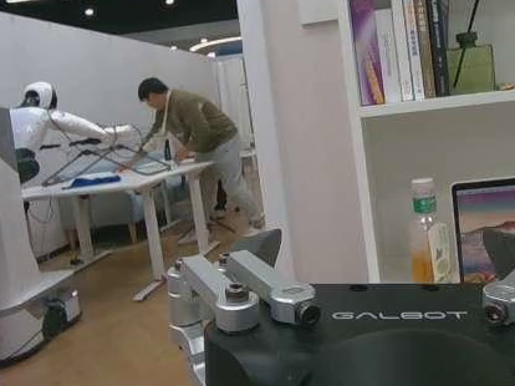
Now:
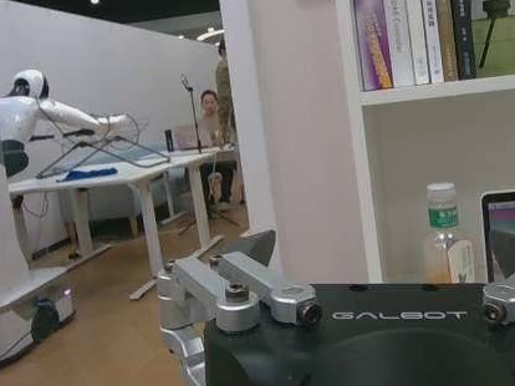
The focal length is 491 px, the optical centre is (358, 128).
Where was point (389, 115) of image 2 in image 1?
[382, 124]
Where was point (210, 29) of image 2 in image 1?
[203, 40]
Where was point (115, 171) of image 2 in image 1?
[118, 178]
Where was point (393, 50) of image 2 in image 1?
[385, 74]
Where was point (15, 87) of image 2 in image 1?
[26, 99]
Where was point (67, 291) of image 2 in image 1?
[75, 293]
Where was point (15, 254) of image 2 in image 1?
[27, 256]
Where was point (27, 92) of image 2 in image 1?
[38, 103]
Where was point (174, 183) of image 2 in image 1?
[171, 191]
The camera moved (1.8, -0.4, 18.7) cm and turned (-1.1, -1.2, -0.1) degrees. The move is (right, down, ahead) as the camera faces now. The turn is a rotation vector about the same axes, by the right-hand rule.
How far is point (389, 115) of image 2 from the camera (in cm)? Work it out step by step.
Match in image 1: (382, 124)
Lens distortion: small
With the camera's turn undone = (382, 124) rotated by (1.1, 1.2, 0.1) degrees = (392, 115)
Parallax in x = 392 − 389 = 3 px, too small to triangulate
Depth by eye ≈ 88.8 cm
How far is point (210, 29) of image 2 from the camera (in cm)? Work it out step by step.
Match in image 1: (203, 40)
Lens distortion: small
With the camera's turn undone = (203, 40) rotated by (1.1, 1.2, 0.1) degrees = (214, 31)
Parallax in x = 214 − 210 = 4 px, too small to triangulate
Depth by eye ≈ 594.8 cm
